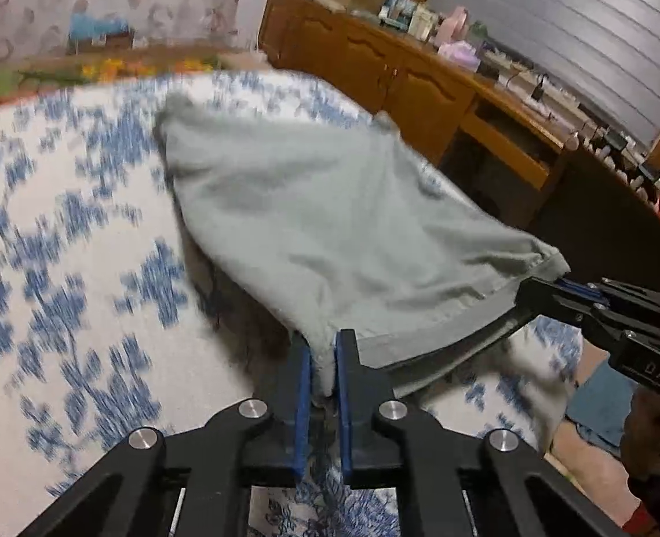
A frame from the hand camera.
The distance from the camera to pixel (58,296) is 0.15 m.
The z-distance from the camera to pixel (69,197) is 0.19 m.
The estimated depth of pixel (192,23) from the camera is 1.52 m.
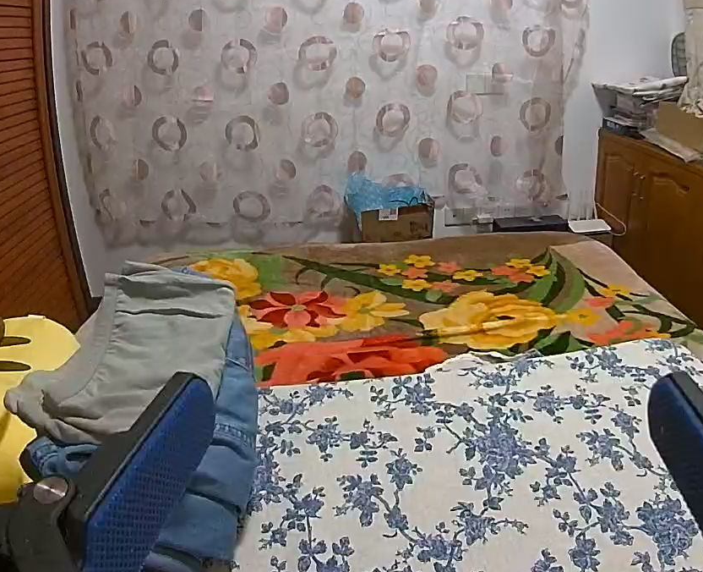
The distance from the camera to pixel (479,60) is 1.96 m.
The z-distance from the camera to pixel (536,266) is 1.43 m.
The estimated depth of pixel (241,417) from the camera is 0.40 m.
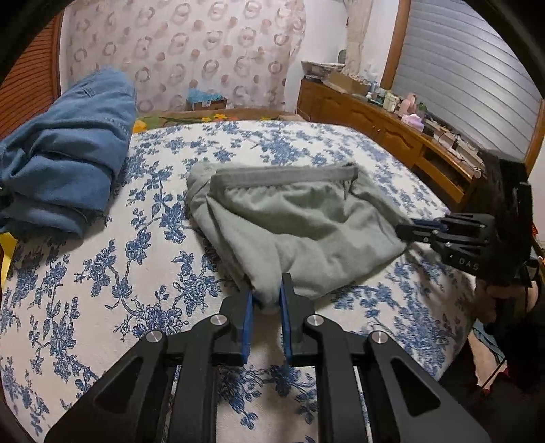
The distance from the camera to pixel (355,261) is 0.16 m.
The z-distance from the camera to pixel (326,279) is 0.14 m.
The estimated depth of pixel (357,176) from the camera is 0.23 m.
